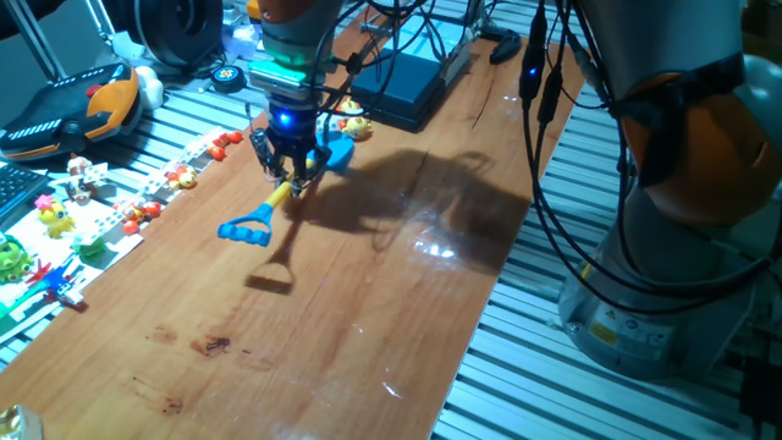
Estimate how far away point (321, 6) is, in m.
0.736
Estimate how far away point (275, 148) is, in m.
0.902
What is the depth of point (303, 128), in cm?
86.0
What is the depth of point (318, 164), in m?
0.900
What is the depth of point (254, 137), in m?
0.908
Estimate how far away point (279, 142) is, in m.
0.891
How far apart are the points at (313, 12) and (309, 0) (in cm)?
1.8
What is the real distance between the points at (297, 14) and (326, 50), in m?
0.077
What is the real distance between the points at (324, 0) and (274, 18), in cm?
7.2
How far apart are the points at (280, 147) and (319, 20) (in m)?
0.225
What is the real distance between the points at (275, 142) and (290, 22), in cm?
21.0
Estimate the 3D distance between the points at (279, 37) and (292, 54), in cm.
2.8
